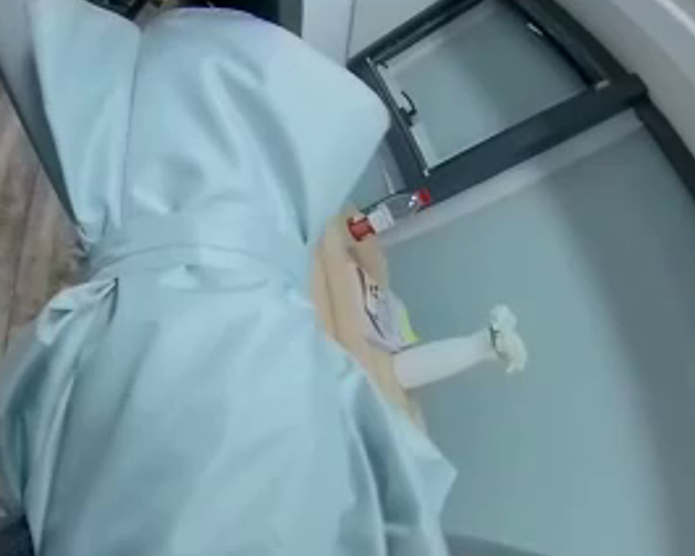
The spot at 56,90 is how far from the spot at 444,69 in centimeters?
It comes to 204.1 cm.
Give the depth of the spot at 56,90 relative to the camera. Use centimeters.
I'd estimate 6.9 cm.
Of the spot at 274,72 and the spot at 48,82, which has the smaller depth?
The spot at 48,82.
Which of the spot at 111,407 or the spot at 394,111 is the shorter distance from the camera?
The spot at 111,407, I think.
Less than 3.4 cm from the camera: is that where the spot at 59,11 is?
No.
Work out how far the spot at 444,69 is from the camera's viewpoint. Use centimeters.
It's roughly 181.8 cm from the lens.
